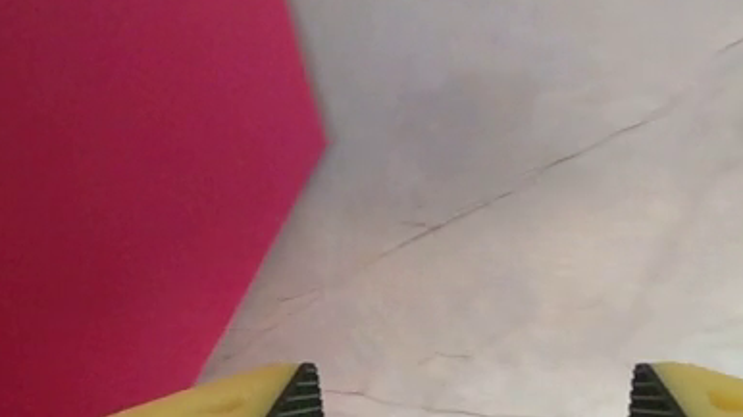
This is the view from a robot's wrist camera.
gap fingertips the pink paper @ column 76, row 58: 0.123 m
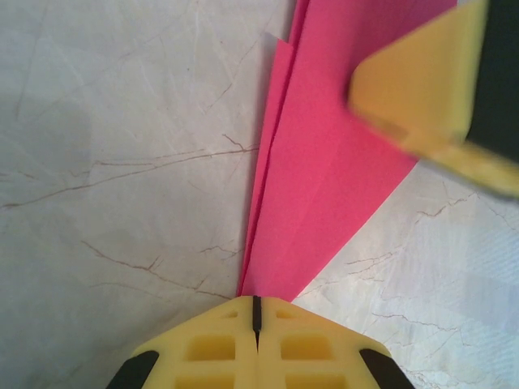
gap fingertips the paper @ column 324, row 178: 0.049 m
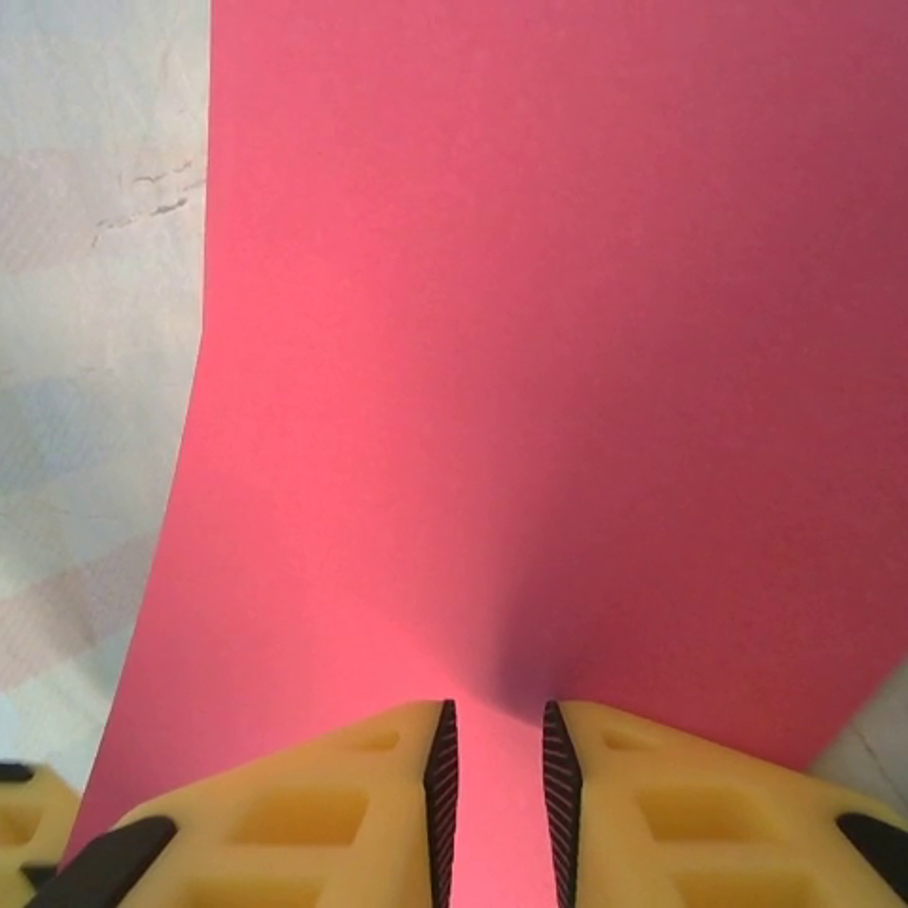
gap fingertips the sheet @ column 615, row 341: 0.052 m
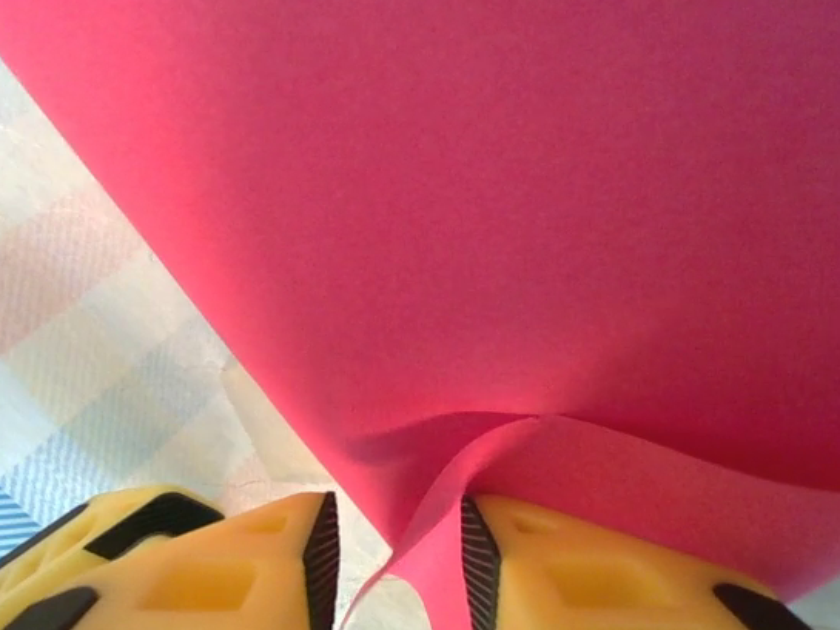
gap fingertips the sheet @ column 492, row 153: 0.062 m
